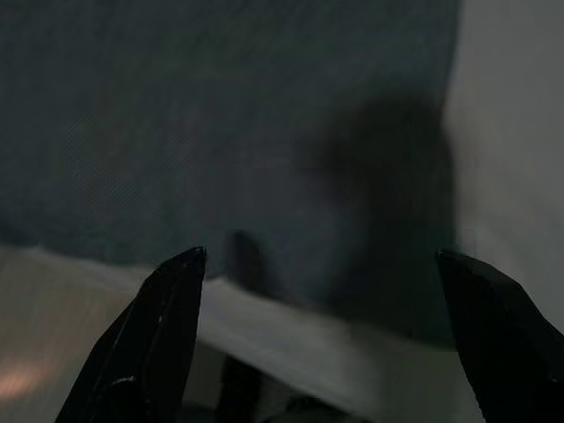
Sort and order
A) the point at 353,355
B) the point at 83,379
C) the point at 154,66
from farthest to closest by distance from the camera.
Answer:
the point at 353,355 > the point at 154,66 > the point at 83,379

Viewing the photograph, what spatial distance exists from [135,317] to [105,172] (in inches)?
3.12

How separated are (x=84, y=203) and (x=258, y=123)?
6.9 cm

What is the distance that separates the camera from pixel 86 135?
0.14m

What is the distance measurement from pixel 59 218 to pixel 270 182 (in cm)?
8.0

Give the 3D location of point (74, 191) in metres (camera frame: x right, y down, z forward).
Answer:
(-0.075, -0.007, 0.142)

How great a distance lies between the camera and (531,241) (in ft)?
0.61

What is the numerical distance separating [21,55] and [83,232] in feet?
0.23

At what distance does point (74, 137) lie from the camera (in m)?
0.14

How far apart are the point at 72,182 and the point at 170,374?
0.305ft

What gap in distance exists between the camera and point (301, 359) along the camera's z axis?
20.0cm

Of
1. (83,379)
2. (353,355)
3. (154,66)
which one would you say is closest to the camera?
(83,379)

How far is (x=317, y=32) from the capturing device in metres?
0.14

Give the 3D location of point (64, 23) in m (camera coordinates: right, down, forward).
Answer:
(-0.082, -0.071, 0.148)

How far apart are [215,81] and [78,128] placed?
52 millimetres

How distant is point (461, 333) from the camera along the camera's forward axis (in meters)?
0.10

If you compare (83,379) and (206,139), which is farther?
(206,139)

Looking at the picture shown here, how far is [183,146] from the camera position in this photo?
0.14 metres

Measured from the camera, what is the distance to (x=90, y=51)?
0.468 feet

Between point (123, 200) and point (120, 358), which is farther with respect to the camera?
point (123, 200)

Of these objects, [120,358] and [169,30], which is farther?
[169,30]

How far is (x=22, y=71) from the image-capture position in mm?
147

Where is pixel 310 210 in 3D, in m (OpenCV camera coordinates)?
(0.011, 0.000, 0.145)
